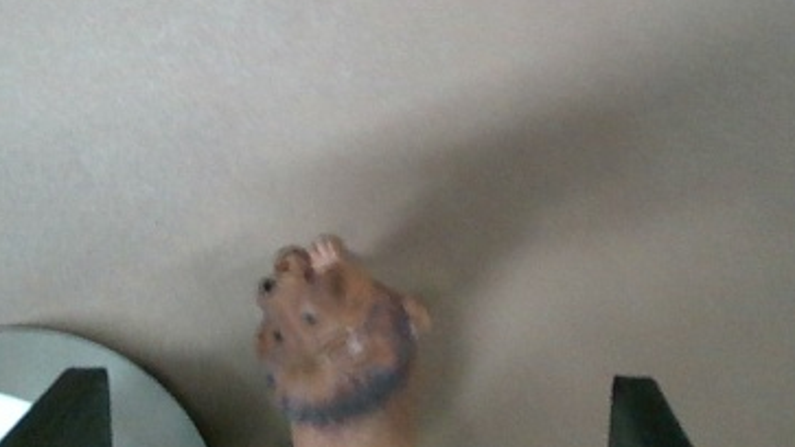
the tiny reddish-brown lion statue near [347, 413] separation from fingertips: 1.9 cm
